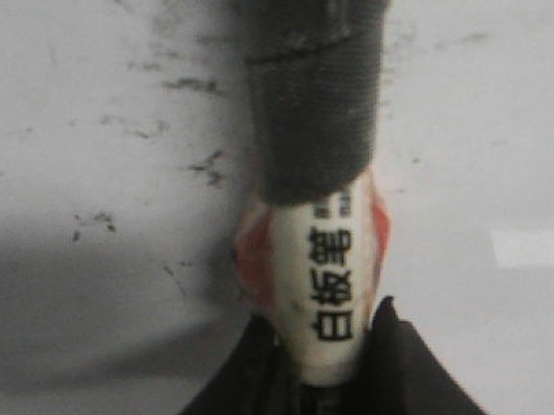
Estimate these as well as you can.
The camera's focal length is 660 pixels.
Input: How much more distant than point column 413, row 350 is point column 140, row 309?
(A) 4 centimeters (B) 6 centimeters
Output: A
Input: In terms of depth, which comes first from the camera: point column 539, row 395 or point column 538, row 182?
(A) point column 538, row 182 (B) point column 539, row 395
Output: A
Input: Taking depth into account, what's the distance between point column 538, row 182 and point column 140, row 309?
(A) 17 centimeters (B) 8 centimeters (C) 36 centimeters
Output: B
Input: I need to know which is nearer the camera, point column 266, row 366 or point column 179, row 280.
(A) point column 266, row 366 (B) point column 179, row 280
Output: A
